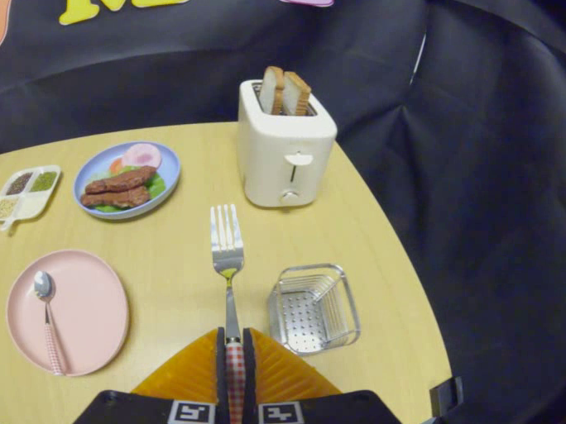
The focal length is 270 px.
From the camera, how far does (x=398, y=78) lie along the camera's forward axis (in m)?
0.731

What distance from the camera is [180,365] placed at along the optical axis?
8.7 cm

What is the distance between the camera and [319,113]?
380 millimetres

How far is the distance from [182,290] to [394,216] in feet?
2.851

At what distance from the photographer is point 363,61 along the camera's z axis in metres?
0.685

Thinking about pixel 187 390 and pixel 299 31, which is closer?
pixel 187 390

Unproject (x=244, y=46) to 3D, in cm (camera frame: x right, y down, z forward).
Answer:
(-8.2, -50.7, 57.4)

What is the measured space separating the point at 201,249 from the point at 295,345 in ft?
0.682

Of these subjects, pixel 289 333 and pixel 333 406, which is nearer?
pixel 333 406

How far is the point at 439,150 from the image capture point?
726mm

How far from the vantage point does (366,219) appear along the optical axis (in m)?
0.481

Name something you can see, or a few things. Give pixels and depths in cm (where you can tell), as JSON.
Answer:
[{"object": "wire cutlery holder", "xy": [314, 310]}, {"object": "pink plate", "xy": [96, 318], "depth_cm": 25.6}, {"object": "fork", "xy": [227, 252]}]

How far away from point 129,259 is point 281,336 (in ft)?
0.810

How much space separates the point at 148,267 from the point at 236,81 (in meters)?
0.604

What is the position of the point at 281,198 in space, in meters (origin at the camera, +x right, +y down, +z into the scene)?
(-0.002, -0.024, 0.424)

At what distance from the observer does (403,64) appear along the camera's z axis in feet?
2.261

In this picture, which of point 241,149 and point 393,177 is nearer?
point 241,149

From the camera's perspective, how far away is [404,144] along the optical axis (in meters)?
0.852
